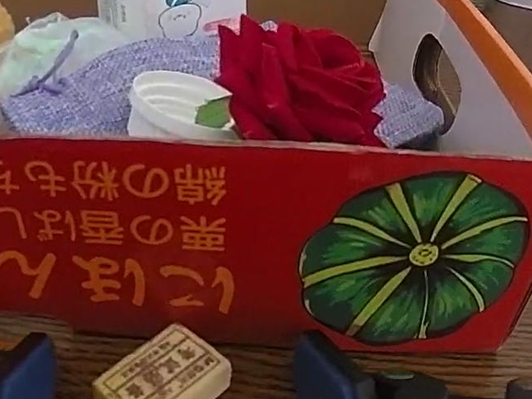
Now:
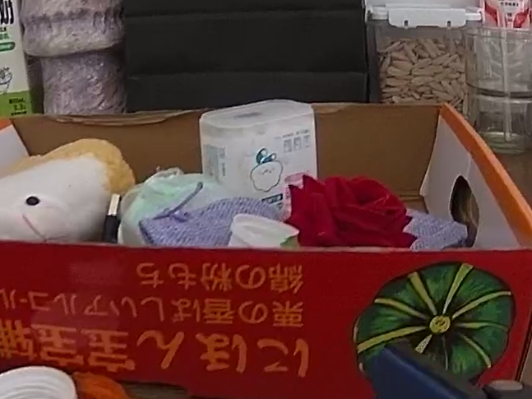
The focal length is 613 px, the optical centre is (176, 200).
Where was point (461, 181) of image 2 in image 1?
[430, 41]
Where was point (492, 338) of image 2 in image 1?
[491, 275]
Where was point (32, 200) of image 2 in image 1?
out of view
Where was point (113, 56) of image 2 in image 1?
out of view
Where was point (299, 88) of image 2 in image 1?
out of view
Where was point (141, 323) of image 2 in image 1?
out of view
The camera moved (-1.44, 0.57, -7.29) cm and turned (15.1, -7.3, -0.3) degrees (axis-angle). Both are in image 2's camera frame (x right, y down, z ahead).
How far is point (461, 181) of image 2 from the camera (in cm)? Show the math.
Same point in image 1: (430, 41)
Lens distortion: too large to triangulate
Depth by eye ≈ 31.4 cm
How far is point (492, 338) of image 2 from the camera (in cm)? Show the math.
Same point in image 1: (491, 275)
Lens distortion: too large to triangulate
Depth by eye ≈ 19.5 cm
